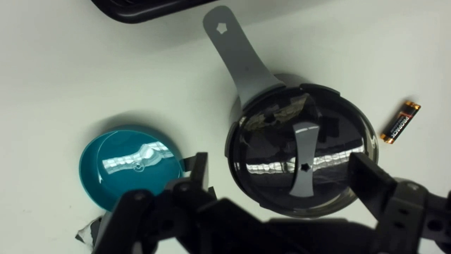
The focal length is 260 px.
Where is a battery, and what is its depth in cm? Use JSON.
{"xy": [401, 122], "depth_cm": 28.0}
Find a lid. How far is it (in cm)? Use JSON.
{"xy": [271, 183], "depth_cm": 20.0}
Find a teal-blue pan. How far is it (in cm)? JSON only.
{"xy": [133, 176], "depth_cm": 31.2}
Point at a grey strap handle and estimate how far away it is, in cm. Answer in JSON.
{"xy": [306, 151], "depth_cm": 18.9}
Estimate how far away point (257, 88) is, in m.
0.20
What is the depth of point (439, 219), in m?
0.11
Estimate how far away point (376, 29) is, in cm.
25.3
